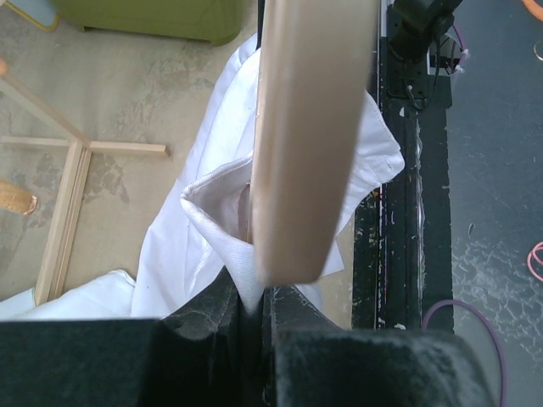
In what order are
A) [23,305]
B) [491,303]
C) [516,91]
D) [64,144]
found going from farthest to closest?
1. [516,91]
2. [64,144]
3. [491,303]
4. [23,305]

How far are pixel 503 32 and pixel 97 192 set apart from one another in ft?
2.56

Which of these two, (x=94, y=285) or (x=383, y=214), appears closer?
(x=94, y=285)

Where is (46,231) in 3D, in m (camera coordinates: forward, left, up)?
(0.515, 0.362, -0.040)

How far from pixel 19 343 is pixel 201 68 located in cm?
63.1

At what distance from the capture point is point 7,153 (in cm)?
54.9

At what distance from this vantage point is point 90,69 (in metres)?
0.59

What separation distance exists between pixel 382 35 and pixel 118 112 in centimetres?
49.2

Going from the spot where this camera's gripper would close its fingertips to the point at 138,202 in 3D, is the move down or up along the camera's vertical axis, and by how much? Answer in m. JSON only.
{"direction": "up", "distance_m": 0.032}

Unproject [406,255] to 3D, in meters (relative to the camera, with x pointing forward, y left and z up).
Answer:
(0.506, -0.202, -0.076)

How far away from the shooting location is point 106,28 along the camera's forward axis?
0.58 m

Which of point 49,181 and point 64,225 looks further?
point 49,181

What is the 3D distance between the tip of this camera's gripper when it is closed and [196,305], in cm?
6.2

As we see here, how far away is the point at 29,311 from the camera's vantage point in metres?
0.43

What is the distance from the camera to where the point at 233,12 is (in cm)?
54.6

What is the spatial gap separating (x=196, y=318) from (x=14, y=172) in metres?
0.62

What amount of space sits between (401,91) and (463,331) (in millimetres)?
398

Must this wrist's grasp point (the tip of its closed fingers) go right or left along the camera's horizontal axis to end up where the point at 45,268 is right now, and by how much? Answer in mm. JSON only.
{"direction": "left", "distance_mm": 314}

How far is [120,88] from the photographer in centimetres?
58.2

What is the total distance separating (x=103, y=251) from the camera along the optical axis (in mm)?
508

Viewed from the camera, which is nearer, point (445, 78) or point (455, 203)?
point (455, 203)

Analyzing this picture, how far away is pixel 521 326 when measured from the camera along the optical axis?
18.78 inches

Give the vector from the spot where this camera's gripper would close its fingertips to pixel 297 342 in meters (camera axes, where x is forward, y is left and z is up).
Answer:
(-0.116, -0.010, 0.012)

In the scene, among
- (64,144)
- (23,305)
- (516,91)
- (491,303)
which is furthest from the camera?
(516,91)

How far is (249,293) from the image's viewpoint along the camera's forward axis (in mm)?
97

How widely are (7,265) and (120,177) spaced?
0.21m

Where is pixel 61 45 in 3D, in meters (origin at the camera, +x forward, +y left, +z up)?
(0.603, 0.396, 0.298)
